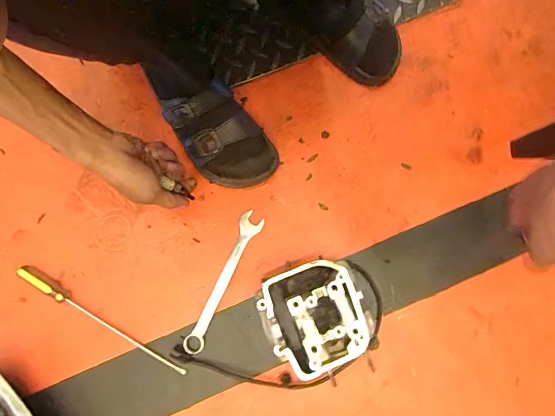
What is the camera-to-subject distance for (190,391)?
0.471 m

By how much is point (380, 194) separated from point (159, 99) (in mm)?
353

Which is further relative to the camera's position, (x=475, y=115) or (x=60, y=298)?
(x=475, y=115)

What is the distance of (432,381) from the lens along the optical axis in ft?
1.587

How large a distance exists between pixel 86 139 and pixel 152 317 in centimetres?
24.4

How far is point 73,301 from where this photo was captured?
483 mm

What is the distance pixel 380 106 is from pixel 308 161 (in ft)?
0.473

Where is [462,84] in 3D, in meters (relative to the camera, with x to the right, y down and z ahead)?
(0.290, -0.195, 0.558)

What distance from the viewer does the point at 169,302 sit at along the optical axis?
48.5 cm

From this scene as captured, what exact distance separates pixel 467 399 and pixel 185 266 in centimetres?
42.4

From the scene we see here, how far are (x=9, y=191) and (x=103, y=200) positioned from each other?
0.460 feet

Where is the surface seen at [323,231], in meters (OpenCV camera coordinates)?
(0.066, 0.033, 0.506)

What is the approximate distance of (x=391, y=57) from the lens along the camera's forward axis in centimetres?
53.2

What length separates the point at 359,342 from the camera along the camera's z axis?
0.421 metres

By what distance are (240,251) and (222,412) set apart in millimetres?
209

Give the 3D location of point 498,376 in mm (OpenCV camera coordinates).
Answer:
(300, 228, 481)

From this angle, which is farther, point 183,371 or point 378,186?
point 378,186

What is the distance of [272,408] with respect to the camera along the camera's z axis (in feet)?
1.534

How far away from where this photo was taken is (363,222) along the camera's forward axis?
0.513 metres

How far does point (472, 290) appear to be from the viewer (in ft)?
1.636

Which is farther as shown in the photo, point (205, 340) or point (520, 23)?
point (520, 23)
